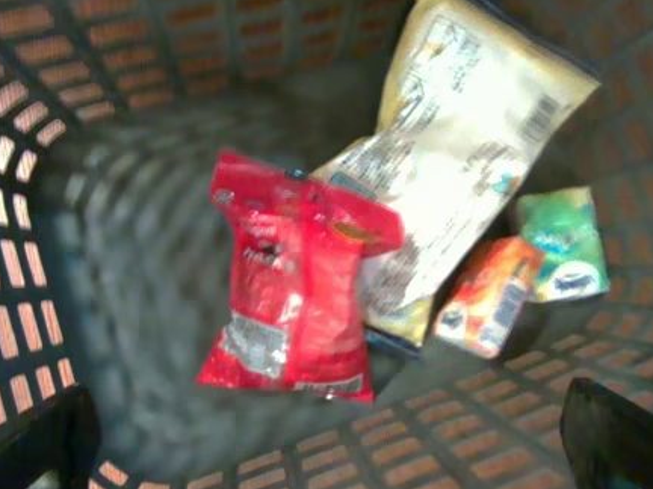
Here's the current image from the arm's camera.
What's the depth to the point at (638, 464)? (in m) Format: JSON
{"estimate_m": 0.071}
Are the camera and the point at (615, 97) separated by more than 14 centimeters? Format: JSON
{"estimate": true}
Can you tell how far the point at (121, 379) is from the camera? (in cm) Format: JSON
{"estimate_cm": 31.3}
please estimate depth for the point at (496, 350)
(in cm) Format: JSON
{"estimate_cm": 29.1}
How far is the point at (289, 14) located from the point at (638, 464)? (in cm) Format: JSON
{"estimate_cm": 25.9}
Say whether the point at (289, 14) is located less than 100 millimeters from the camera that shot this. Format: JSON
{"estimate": false}
